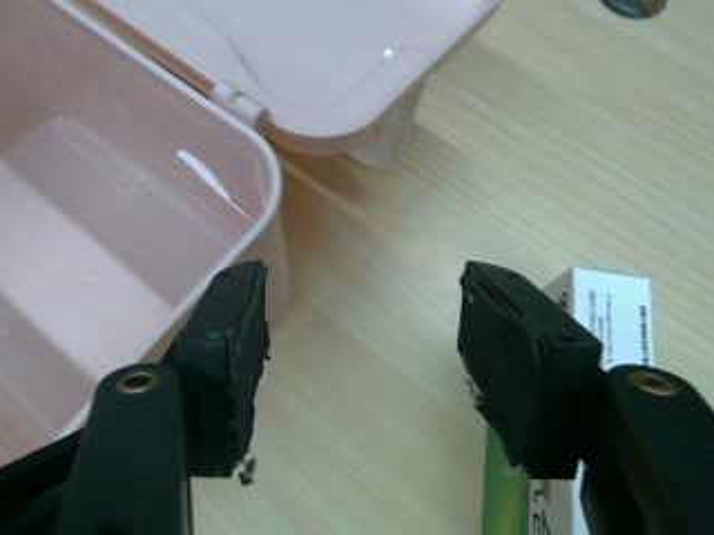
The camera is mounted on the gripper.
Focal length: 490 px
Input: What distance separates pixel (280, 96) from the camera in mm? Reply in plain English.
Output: The camera is 197 millimetres from pixel (280, 96).
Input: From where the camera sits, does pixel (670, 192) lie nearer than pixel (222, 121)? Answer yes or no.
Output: no
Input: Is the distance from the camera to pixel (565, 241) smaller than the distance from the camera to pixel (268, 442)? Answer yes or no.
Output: no
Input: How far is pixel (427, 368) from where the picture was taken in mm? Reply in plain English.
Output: About 263 millimetres from the camera.
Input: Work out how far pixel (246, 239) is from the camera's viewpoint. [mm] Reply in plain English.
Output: Its depth is about 143 millimetres.
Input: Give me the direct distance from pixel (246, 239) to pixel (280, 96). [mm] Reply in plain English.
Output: That's roughly 82 millimetres.
